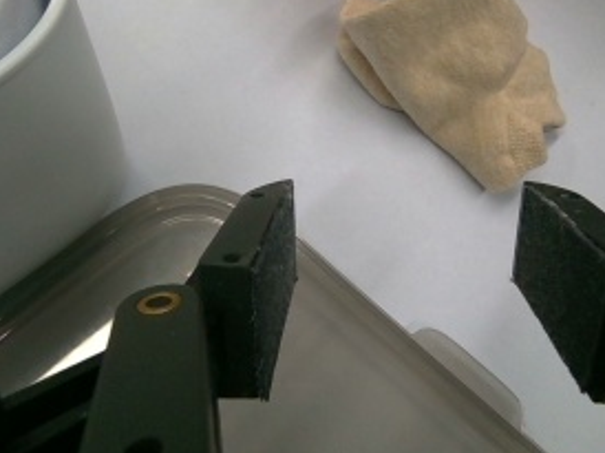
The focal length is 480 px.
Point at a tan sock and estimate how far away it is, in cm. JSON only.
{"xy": [460, 69], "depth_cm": 17.5}
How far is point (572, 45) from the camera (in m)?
0.236
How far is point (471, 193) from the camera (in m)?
0.187
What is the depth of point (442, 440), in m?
0.143
